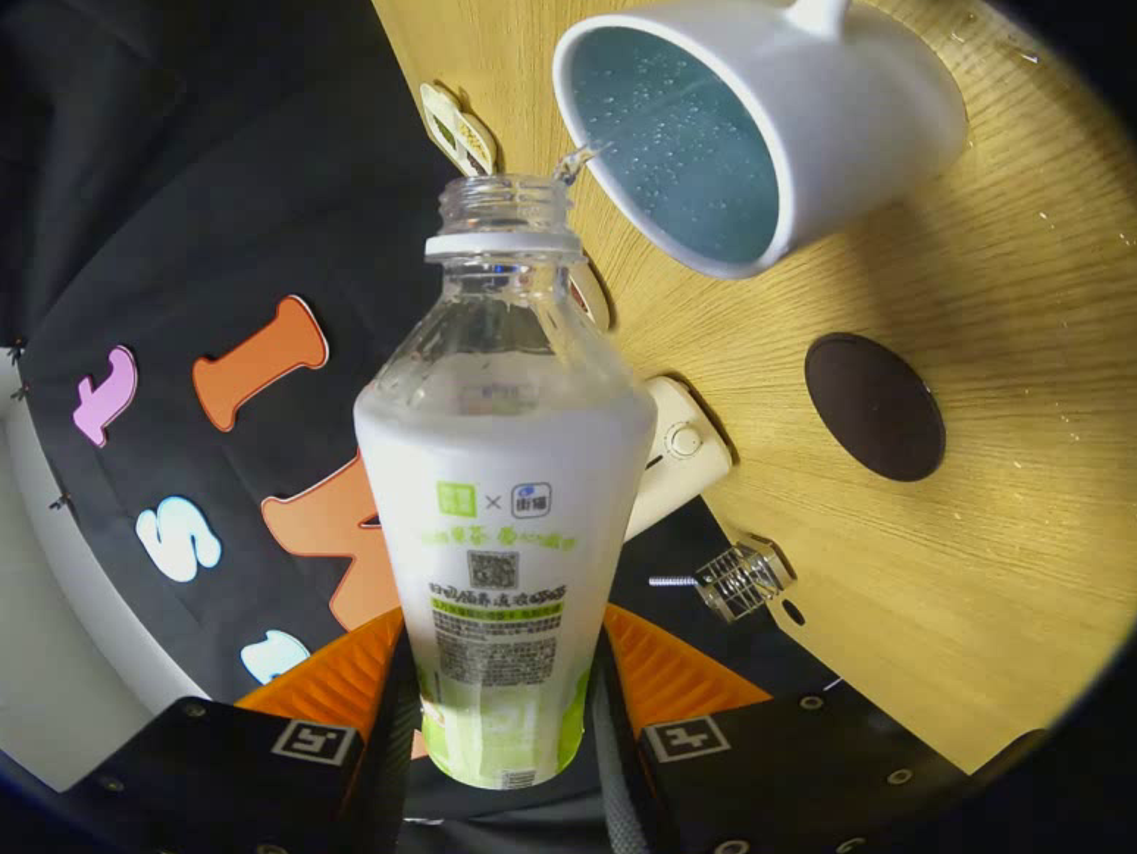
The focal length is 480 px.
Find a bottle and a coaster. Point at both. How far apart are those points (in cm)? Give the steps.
Bottle: at (504, 490), depth ≈ 7.6 cm
Coaster: at (874, 407), depth ≈ 21.9 cm
Offset across the image ≈ 21.4 cm
Depth offset = 21.9 - 7.6 = 14.3 cm
Total distance = √(offset across the image² + depth offset²) = √(21.4² + 14.3²) = 25.7 cm
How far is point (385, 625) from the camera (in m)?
0.123
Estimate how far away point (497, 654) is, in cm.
9.2
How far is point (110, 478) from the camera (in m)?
0.855
